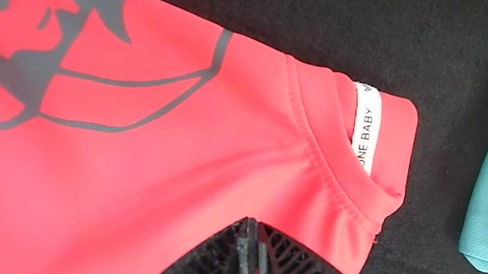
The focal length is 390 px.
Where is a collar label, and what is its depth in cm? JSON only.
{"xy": [367, 127], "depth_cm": 16.3}
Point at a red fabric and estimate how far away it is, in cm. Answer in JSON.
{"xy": [172, 166], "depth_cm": 17.0}
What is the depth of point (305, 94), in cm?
16.2
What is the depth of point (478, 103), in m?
0.189
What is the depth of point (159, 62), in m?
0.165
